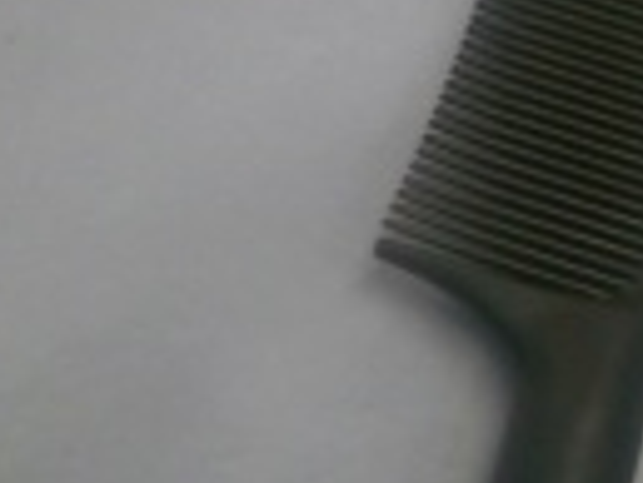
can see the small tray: no
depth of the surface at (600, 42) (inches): 6.9
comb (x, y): (575, 415)
